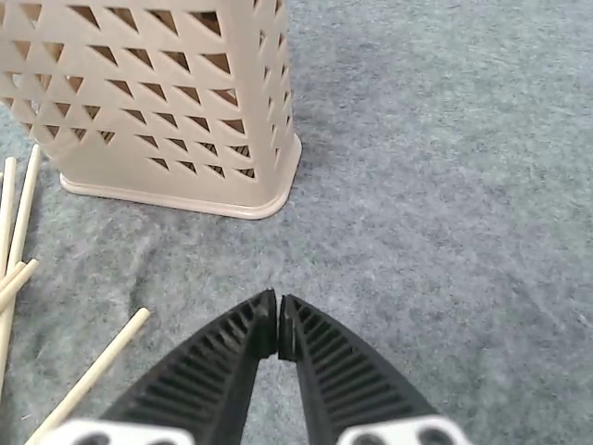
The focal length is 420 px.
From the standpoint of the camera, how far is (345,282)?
0.207 m

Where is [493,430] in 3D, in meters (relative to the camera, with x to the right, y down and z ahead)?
(0.075, 0.083, 0.168)

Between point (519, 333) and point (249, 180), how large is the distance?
145 millimetres

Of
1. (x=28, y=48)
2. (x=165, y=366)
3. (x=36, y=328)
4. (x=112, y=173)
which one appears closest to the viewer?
(x=165, y=366)

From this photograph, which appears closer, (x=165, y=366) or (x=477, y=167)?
(x=165, y=366)

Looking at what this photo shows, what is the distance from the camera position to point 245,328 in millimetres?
110

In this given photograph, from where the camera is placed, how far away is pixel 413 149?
0.254 metres

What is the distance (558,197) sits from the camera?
0.228m

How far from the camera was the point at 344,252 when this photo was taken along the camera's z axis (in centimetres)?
21.6

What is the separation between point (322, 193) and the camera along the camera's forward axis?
0.239 m

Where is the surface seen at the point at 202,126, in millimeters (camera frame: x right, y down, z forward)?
(-46, -43, 187)

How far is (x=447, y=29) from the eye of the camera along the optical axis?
323 millimetres

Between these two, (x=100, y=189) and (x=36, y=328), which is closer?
(x=36, y=328)

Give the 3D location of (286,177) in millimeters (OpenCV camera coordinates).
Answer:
(-11, -27, 242)

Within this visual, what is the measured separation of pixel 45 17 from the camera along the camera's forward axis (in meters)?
0.152

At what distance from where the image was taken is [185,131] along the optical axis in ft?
0.618

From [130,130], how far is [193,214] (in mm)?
58

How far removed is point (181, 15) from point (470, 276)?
6.63 inches

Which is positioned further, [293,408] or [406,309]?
[406,309]

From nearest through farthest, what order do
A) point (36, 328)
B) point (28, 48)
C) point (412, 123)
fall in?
point (28, 48), point (36, 328), point (412, 123)

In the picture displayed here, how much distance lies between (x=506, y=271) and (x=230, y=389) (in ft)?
0.536

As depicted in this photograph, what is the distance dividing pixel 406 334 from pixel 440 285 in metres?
0.031

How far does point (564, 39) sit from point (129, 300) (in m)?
0.343
